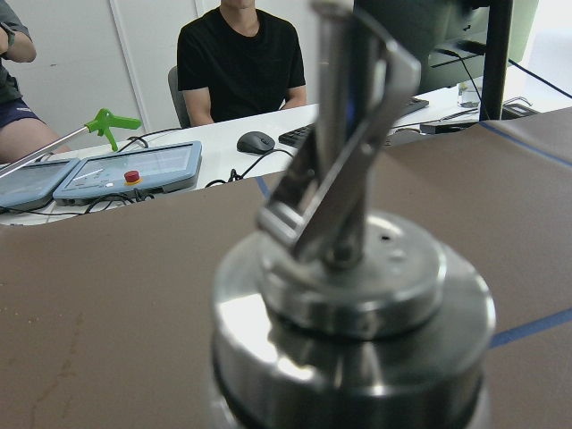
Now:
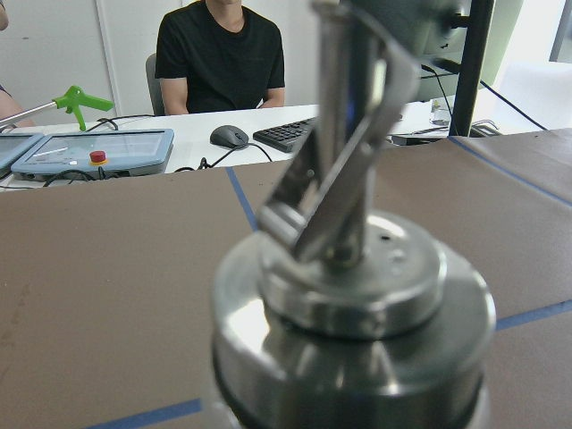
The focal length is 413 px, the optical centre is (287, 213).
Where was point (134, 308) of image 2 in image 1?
[181, 330]
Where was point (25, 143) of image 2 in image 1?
[63, 169]
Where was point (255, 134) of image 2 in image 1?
[280, 137]
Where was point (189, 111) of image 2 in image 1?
[214, 120]
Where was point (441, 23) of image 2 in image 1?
[461, 5]
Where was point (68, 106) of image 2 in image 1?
[99, 129]
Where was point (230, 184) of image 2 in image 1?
[261, 195]
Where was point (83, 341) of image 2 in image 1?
[137, 366]
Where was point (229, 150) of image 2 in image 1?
[257, 157]
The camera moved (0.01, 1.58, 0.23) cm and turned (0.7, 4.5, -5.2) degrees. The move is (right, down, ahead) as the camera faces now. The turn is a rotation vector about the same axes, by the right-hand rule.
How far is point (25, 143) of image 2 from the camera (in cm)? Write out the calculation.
Same point in image 1: (63, 169)
Lens distortion: small
Corrected for the turn = (63, 169) rotated by (-0.7, -4.5, 5.2) degrees = (25, 150)
Disparity in y = 150 - 143 = 7 px, too small to triangulate
Estimated depth: about 93.1 cm
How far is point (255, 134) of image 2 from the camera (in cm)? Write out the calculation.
Same point in image 1: (280, 137)
Lens distortion: small
Corrected for the turn = (280, 137) rotated by (-0.7, -4.5, 5.2) degrees = (254, 140)
Disparity in y = 140 - 134 = 6 px, too small to triangulate
Estimated depth: about 105.0 cm
